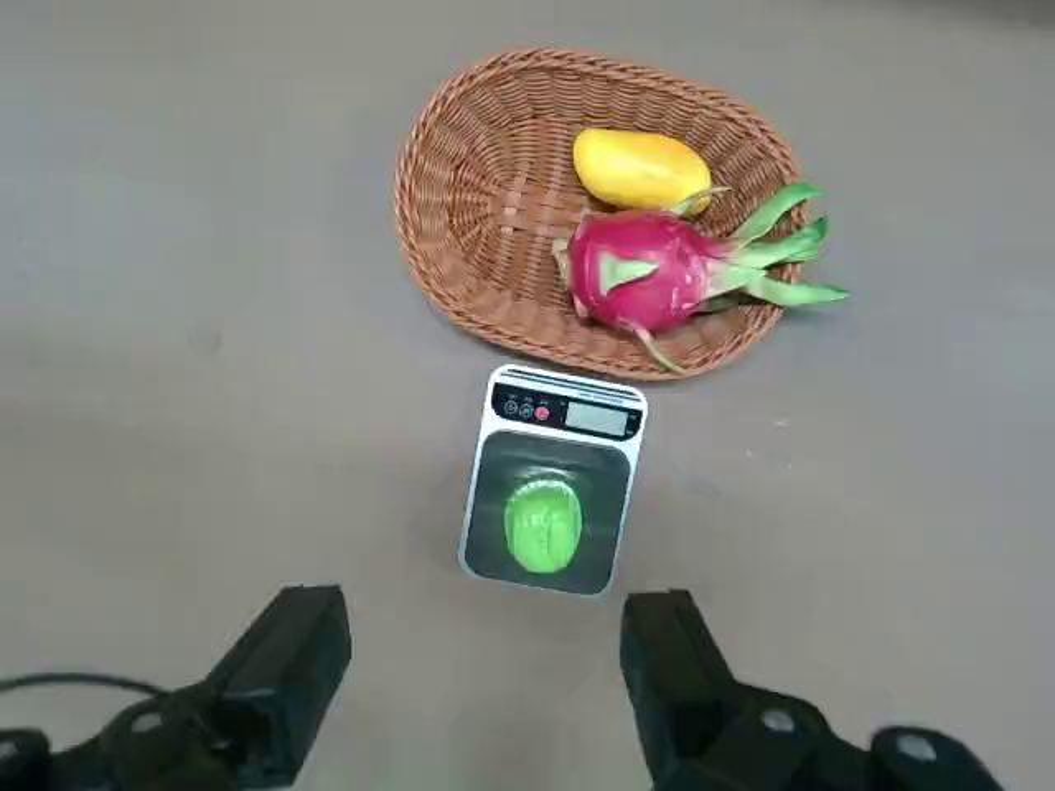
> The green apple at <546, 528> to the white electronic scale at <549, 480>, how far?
Approximately 0.08 meters.
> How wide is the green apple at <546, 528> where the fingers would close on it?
Best guess: 0.06 meters.
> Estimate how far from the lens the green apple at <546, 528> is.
The depth is 0.52 meters.
